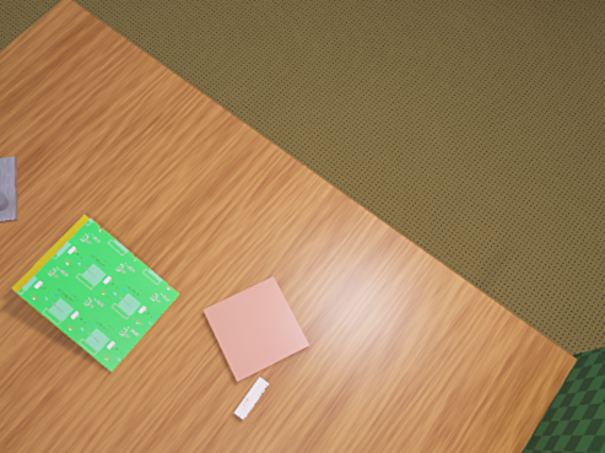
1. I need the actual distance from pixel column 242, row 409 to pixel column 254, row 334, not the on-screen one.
Around 96 millimetres.
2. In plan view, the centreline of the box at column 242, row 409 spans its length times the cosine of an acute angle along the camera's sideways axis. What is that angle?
Around 55°.
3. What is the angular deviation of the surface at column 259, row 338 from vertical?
Around 90°.
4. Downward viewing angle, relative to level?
Around 67°.
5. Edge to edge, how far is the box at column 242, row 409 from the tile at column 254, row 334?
Around 7 millimetres.
